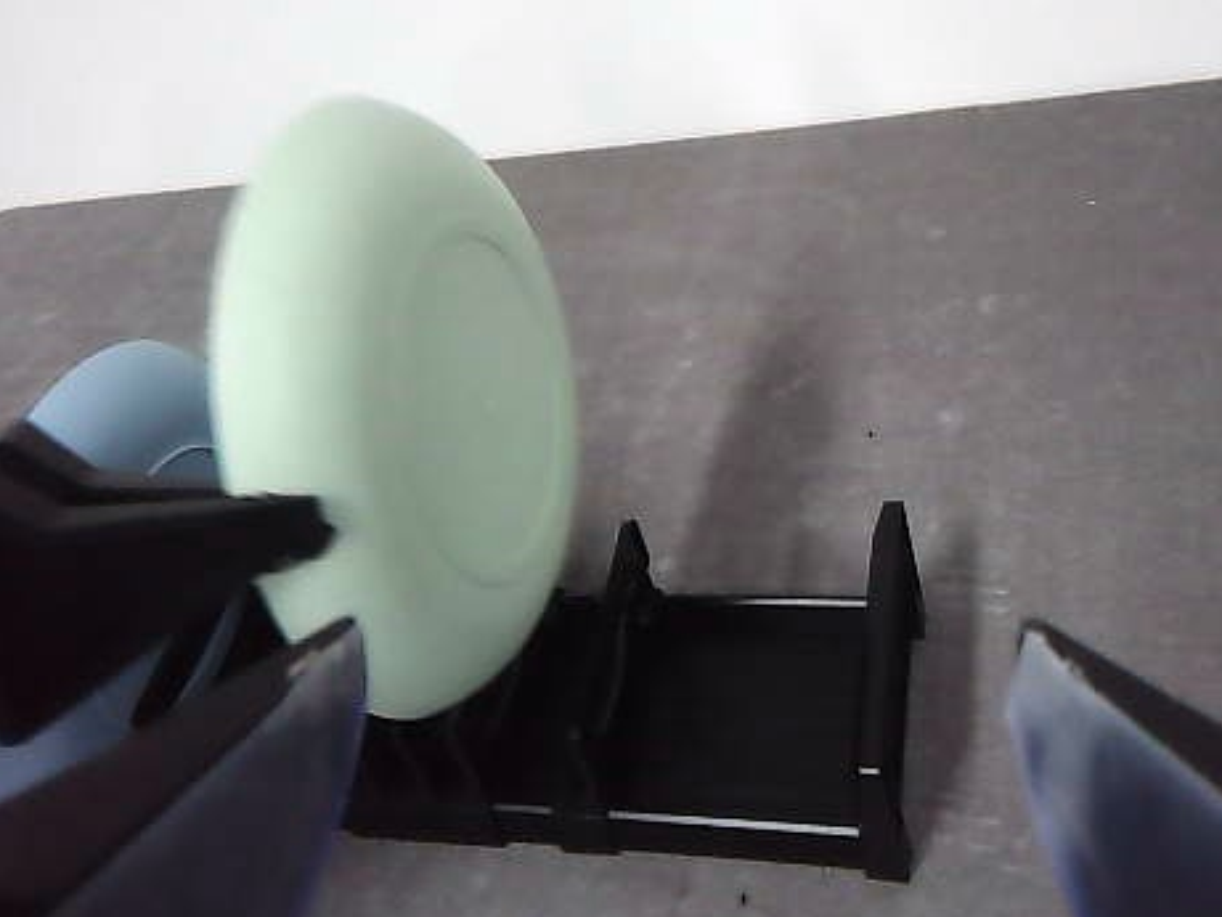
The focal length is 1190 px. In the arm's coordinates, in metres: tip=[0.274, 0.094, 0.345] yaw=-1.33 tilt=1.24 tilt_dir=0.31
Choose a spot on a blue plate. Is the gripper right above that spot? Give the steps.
Blue plate: pixel (117, 417)
Going straight down, the gripper lands: below the image
Error right in the image ≈ -0.250 m
Error up in the image ≈ 0.261 m
Image right, in the arm's axes = (cos(yaw), sin(yaw)) = (cos(-1.33), sin(-1.33)) = (0.238, -0.971)
Image up, in the arm's axes = (-sin(yaw), cos(yaw)) = (0.971, 0.238)
Move = error right × image right + error up × image up = -0.250 × (0.238, -0.971) + 0.261 × (0.971, 0.238) = (0.194, 0.305) m
Goal = tip + move = (0.274, 0.094) + (0.194, 0.305) = (0.468, 0.399) m
Length of the move = √(0.194² + 0.305²) = 0.361 m
Lined up (within 0.02 m)? 0.361 ≥ 0.02, so no
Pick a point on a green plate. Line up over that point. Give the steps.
Green plate: pixel (393, 406)
Going straight down, the gripper lands: below the image
Error right in the image ≈ -0.110 m
Error up in the image ≈ 0.187 m
Image right, in the arm's axes = (cos(yaw), sin(yaw)) = (cos(-1.33), sin(-1.33)) = (0.238, -0.971)
Image up, in the arm's axes = (-sin(yaw), cos(yaw)) = (0.971, 0.238)
Move = error right × image right + error up × image up = -0.110 × (0.238, -0.971) + 0.187 × (0.971, 0.238) = (0.155, 0.151) m
Goal = tip + move = (0.274, 0.094) + (0.155, 0.151) = (0.429, 0.245) m
Length of the move = √(0.155² + 0.151²) = 0.216 m
Lined up to begin with (within 0.02 m)? 0.216 ≥ 0.02, so no
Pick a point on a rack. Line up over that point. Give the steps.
Rack: pixel (754, 740)
Going straight down, the gripper lands: below the image
Error right in the image ≈ -0.036 m
Error up in the image ≈ 0.203 m
Image right, in the arm's axes = (cos(yaw), sin(yaw)) = (cos(-1.33), sin(-1.33)) = (0.238, -0.971)
Image up, in the arm's axes = (-sin(yaw), cos(yaw)) = (0.971, 0.238)
Move = error right × image right + error up × image up = -0.036 × (0.238, -0.971) + 0.203 × (0.971, 0.238) = (0.189, 0.083) m
Goal = tip + move = (0.274, 0.094) + (0.189, 0.083) = (0.463, 0.177) m
Length of the move = √(0.189² + 0.083²) = 0.206 m
Lined up to begin with (within 0.02 m)? 0.206 ≥ 0.02, so no
